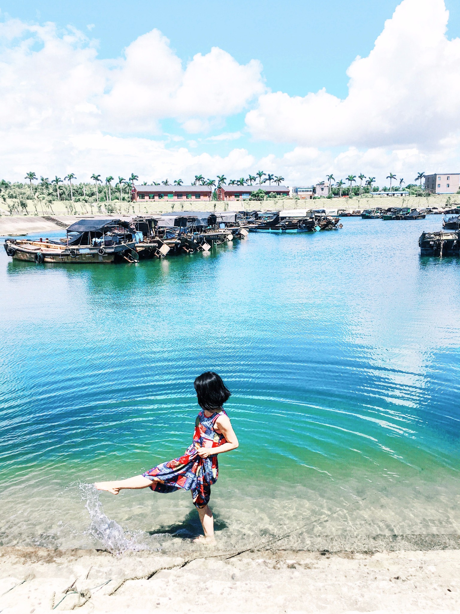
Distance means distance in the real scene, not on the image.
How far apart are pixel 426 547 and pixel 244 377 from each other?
580 centimetres

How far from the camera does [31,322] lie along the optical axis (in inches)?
651

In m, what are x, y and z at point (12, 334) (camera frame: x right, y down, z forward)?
(-7.98, 1.02, 14.73)

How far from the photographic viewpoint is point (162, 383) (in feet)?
32.4

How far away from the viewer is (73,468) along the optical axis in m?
6.63

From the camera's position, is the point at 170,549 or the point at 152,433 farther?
the point at 152,433

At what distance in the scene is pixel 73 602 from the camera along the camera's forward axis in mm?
3836

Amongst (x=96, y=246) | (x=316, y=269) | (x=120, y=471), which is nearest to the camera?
(x=120, y=471)

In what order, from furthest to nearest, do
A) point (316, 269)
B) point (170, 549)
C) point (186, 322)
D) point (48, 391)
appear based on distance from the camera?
1. point (316, 269)
2. point (186, 322)
3. point (48, 391)
4. point (170, 549)

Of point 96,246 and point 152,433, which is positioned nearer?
point 152,433

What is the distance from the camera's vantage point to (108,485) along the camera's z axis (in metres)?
4.50

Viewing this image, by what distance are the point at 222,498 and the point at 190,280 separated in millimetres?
22771

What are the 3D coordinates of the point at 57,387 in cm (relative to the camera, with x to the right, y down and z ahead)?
(-424, 198, 987)

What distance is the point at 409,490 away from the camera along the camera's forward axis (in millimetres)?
5969

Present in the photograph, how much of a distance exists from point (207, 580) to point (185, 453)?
129cm

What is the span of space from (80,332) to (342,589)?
510 inches

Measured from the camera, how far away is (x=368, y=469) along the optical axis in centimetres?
648

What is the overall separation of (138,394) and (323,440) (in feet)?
14.3

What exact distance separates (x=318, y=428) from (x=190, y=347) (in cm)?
585

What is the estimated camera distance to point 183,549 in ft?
15.6

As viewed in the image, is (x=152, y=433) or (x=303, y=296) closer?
(x=152, y=433)

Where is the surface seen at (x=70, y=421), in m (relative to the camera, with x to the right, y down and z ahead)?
(-3.27, 2.34, 8.22)

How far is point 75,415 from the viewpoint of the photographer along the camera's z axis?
333 inches
